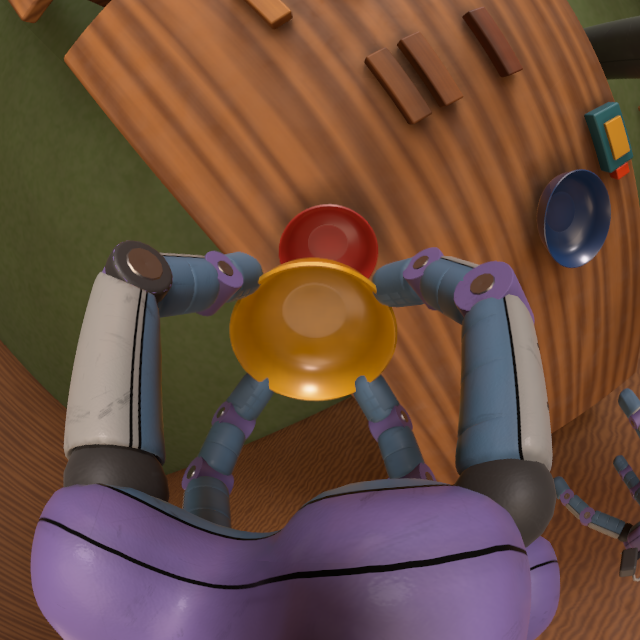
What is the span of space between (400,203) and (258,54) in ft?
0.88

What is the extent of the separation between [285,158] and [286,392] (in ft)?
0.97

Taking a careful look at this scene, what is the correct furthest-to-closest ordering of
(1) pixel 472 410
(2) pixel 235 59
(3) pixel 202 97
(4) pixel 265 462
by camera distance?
(4) pixel 265 462
(3) pixel 202 97
(2) pixel 235 59
(1) pixel 472 410

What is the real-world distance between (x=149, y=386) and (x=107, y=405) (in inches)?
0.47

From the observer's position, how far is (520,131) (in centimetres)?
30.9

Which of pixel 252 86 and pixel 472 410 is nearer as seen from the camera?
pixel 472 410

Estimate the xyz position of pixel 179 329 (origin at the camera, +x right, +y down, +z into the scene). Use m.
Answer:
(-0.700, 0.047, 1.437)

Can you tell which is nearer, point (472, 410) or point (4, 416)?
point (472, 410)

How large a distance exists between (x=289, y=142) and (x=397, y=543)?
0.40 meters

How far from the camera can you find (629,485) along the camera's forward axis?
240 millimetres

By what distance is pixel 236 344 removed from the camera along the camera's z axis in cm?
16.5

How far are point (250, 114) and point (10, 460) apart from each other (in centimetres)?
255.7

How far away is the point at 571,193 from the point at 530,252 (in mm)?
123

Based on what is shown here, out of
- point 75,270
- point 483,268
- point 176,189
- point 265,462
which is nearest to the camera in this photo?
point 483,268

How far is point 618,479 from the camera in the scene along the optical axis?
1.736 ft

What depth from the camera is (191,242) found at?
3.965 ft

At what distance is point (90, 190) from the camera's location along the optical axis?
1.05 m

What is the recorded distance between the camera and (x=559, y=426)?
2.107 feet

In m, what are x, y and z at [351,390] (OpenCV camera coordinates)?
(0.019, 0.042, 0.182)

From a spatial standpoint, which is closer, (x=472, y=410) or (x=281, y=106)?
(x=472, y=410)

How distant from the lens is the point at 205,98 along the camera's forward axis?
30.1 centimetres

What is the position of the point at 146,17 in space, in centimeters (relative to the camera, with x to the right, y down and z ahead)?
(-23.3, -40.7, 22.4)

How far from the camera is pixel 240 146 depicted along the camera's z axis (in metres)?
0.34
